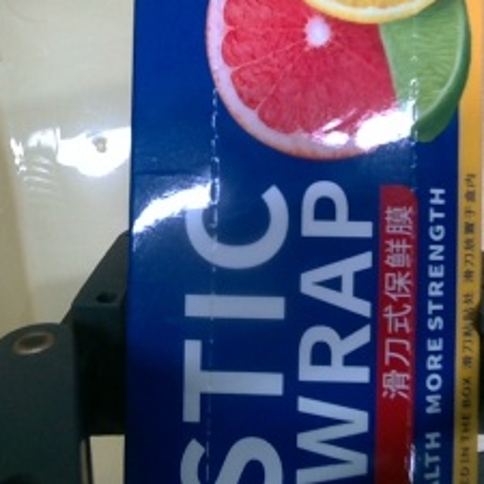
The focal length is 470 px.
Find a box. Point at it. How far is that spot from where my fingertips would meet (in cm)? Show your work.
Where the fingertips would meet: at (278, 257), depth: about 11.4 cm
Box: at (306, 112), depth: about 7.2 cm
Ahead = object depth - fingertip depth = 7.2 - 11.4 = -4.2 cm
Right of the fingertips: about 0.1 cm
Down from the fingertips: about -2.5 cm
Straight-line distance = sqrt(ahead^2 + right^2 + down^2) = sqrt((-4.2)^2 + 0.1^2 + (-2.5)^2) = 4.9 cm
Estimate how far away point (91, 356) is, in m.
0.076
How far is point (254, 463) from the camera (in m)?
0.072
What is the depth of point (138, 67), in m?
0.072
